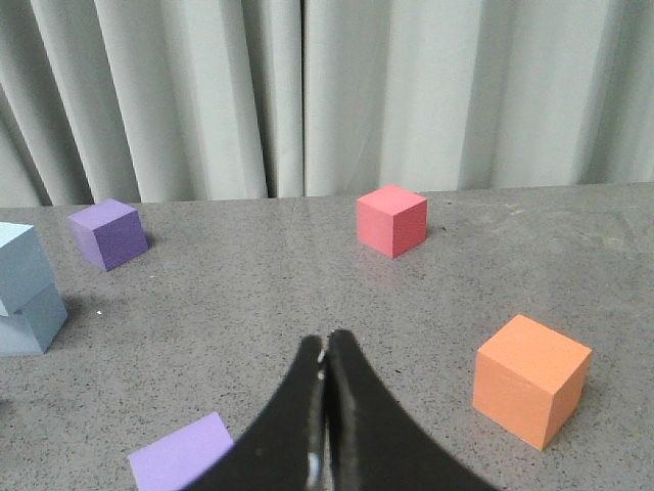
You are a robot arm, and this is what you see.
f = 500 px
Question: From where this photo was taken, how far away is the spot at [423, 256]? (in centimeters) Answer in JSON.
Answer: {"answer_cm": 60.6}

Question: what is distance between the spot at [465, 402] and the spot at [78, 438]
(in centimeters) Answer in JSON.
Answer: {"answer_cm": 31.6}

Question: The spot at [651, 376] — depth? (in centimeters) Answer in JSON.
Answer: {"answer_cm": 42.8}

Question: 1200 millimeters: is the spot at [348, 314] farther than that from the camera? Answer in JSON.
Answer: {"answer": false}

